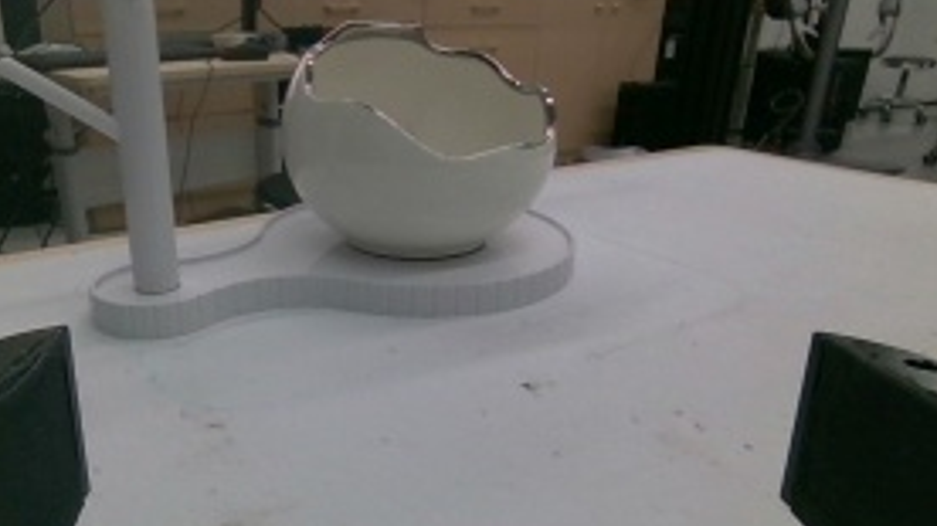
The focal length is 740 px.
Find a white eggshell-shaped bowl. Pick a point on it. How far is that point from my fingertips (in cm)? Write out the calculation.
Where the fingertips would meet: at (422, 367), depth ≈ 11.4 cm
White eggshell-shaped bowl: at (381, 178), depth ≈ 32.4 cm
Forward = object depth - fingertip depth = 32.4 - 11.4 = 21.0 cm
Right of the fingertips ≈ 0.0 cm
Down from the fingertips ≈ -6.9 cm
Distance = √(forward² + right² + down²) = √(21.0² + 0.0² + (-6.9)²) = 22.1 cm
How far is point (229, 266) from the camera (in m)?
0.356
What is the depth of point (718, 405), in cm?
26.5
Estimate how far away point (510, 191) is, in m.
0.340
